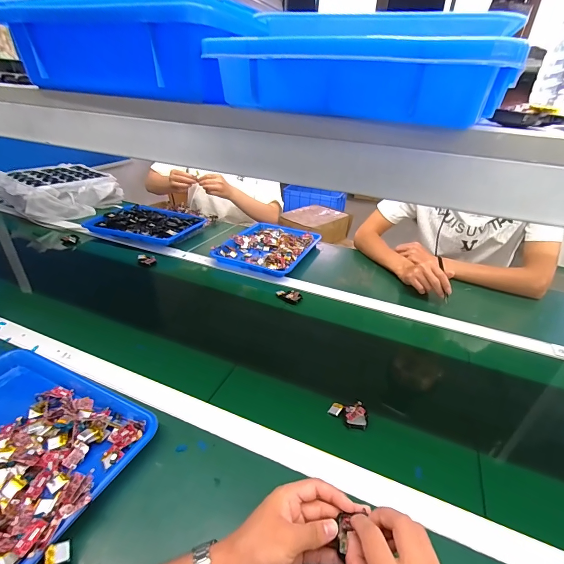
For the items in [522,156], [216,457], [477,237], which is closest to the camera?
[522,156]

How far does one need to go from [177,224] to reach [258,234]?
0.846ft

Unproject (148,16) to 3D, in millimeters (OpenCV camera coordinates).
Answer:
(-102, -201, 257)

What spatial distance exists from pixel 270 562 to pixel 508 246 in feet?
3.110

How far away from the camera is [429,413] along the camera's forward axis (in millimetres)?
1186

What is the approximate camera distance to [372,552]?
25.7 centimetres

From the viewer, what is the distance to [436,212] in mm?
932

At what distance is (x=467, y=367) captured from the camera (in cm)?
112.8

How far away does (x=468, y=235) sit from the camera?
89.9cm

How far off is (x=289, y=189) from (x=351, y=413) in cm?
259.5

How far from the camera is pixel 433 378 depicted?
3.589ft

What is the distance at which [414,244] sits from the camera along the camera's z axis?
919 mm

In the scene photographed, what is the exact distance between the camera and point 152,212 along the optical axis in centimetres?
110.1

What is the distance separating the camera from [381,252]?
0.924 m

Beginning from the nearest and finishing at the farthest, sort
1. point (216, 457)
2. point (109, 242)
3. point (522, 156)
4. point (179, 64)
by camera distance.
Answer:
point (522, 156), point (179, 64), point (216, 457), point (109, 242)

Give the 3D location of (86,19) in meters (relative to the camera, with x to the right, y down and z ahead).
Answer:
(-0.177, -0.237, 0.307)

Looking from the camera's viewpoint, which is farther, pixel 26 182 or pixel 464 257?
pixel 26 182

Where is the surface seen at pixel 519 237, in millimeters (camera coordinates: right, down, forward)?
(651, -119, 866)

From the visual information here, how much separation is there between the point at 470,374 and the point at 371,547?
3.458 feet

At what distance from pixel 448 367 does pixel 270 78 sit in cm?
120.5

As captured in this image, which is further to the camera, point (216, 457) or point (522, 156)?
point (216, 457)

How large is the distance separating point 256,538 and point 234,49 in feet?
1.353

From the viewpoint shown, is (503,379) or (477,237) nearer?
(477,237)
